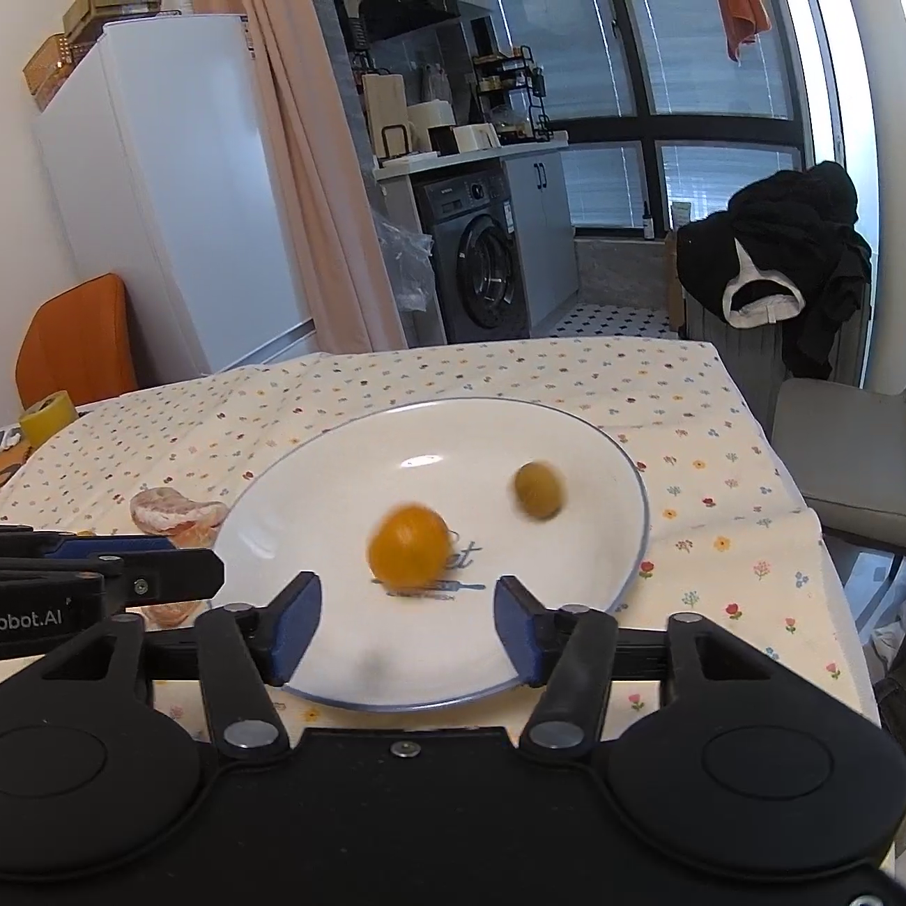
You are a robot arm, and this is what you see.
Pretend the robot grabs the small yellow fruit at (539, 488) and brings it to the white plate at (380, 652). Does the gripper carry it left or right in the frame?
left
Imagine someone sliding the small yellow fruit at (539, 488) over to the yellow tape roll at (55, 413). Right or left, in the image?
left
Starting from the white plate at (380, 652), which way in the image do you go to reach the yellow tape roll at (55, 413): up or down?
up
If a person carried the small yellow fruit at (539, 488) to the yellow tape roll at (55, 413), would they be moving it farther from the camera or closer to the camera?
farther
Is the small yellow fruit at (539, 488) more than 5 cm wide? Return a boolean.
false
